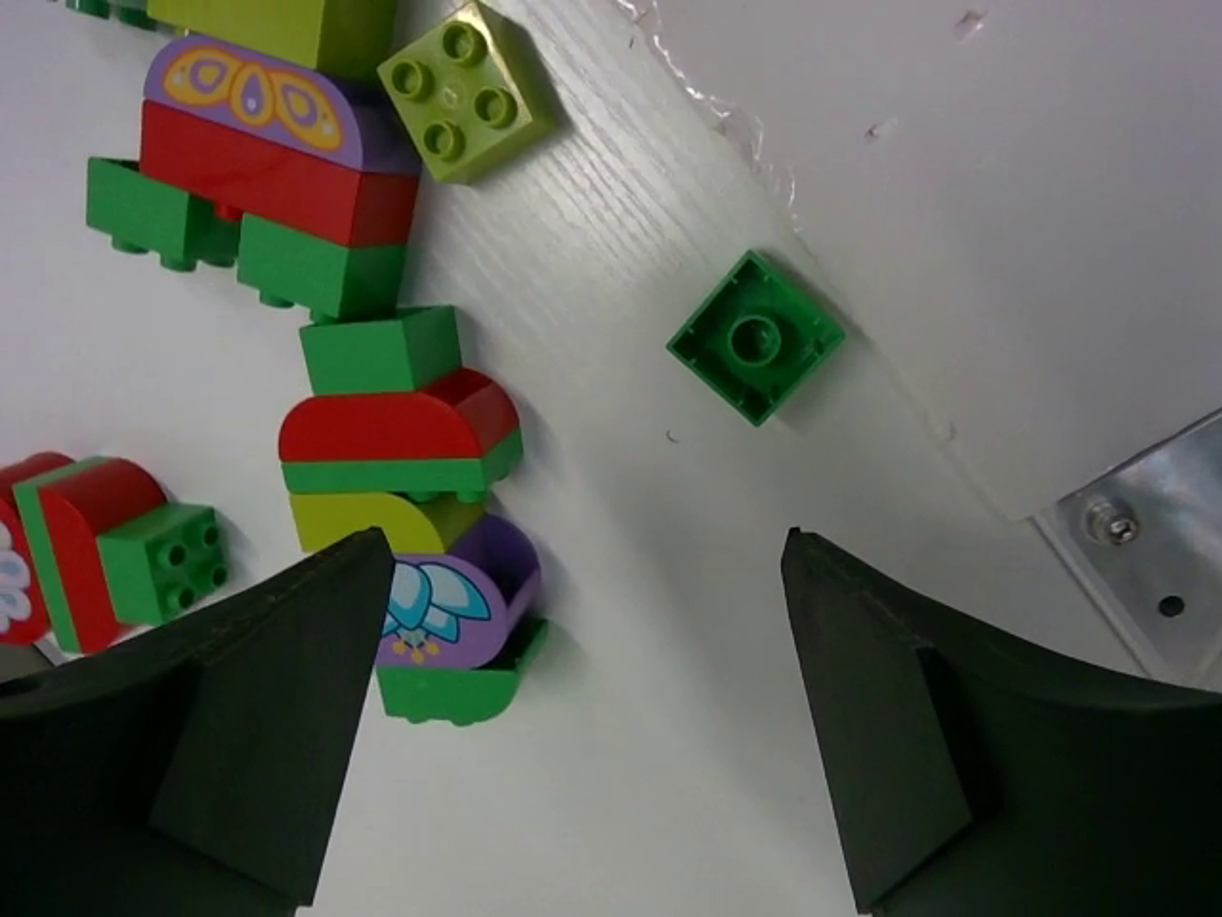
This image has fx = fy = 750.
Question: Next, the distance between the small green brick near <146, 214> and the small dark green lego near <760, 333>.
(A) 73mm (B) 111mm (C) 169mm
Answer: (C)

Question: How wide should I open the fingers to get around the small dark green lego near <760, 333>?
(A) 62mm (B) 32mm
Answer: (B)

